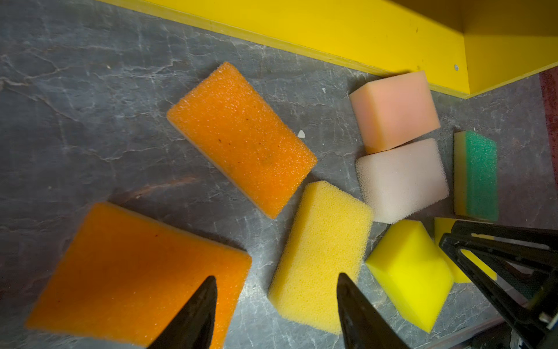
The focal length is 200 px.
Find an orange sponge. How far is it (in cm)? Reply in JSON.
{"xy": [223, 117], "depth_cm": 16.2}
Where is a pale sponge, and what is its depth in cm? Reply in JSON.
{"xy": [328, 238], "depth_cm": 17.8}
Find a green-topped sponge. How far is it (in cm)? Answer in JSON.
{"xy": [475, 181], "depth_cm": 27.7}
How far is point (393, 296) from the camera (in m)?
0.214
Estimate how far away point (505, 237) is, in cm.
18.1
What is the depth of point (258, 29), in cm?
19.2
